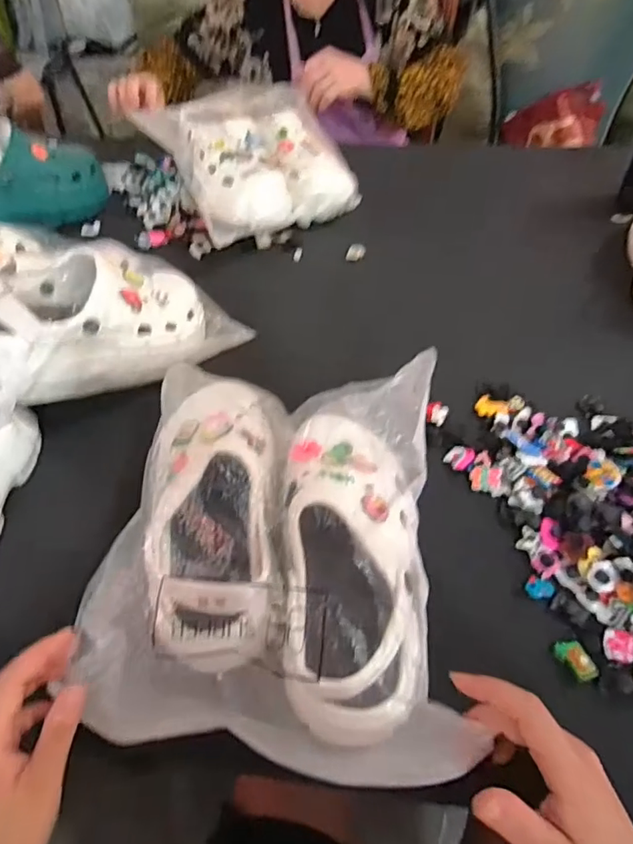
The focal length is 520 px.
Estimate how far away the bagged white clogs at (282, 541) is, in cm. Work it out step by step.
Edges: (420, 352), (420, 788)
Actual span ≈ 33.4 cm
Span in the image = 788 - 352 = 436 px
Depth = focal length · actual span / span in the image = 520 · 33.4 / 436 = 39.8 cm
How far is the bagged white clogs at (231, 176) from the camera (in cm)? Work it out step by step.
Edges: (130, 118), (359, 200)
Actual span ≈ 38.4 cm
Span in the image = √((359 - 130)² + (200 - 118)²) = 243 px
Depth = focal length · actual span / span in the image = 520 · 38.4 / 243 = 82.2 cm
